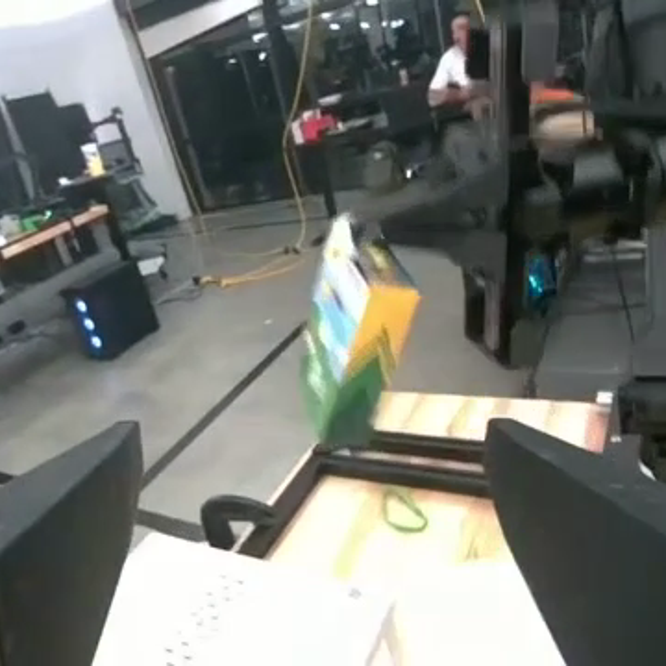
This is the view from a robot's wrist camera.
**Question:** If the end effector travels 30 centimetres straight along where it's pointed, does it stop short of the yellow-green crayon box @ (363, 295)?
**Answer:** No

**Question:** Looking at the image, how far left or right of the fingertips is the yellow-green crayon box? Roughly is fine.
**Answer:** Right 3 centimetres

